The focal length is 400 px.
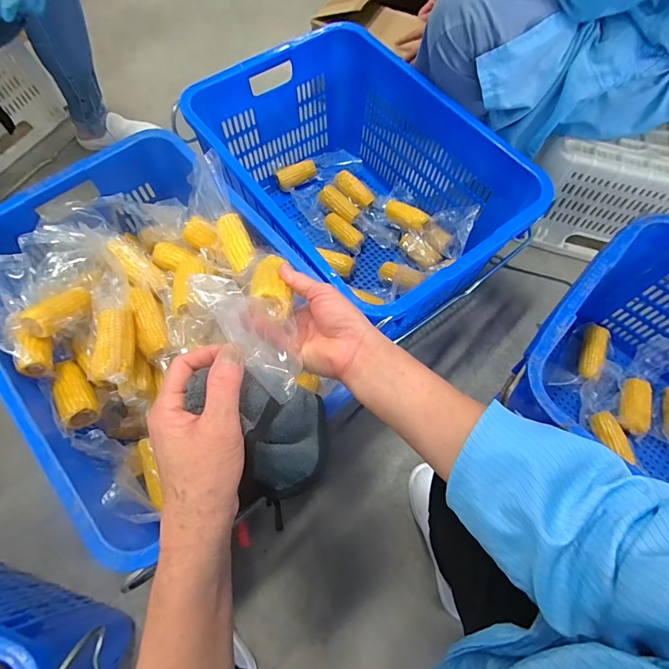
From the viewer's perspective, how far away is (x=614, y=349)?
0.864 metres

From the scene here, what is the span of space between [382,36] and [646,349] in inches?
37.10

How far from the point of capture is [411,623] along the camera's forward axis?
670mm

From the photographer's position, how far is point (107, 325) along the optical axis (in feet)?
1.762

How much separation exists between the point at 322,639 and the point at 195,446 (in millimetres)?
603

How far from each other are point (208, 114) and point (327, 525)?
0.814 metres

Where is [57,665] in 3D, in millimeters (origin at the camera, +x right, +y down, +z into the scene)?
(-295, 352, 419)

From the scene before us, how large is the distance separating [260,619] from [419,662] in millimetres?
270

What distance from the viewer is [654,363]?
2.709 ft

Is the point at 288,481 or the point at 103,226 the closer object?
the point at 288,481

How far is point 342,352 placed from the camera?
0.340m

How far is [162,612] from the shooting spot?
23.0cm

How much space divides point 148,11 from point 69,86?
2.192 feet

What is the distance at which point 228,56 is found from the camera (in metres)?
1.205

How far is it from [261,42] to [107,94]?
47.9cm

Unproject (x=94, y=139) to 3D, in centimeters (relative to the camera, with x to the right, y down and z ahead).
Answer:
(-61.6, -49.9, 102.2)

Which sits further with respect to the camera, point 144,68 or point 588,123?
point 144,68

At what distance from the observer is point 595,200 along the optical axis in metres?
0.850

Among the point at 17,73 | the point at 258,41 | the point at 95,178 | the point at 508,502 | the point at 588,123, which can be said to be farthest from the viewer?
the point at 258,41

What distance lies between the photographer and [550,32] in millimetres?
647

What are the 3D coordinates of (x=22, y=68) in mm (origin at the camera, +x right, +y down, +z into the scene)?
(-768, -653, 982)

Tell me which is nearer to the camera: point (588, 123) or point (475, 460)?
point (475, 460)

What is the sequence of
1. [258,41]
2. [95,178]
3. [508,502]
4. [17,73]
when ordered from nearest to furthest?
[508,502]
[95,178]
[17,73]
[258,41]
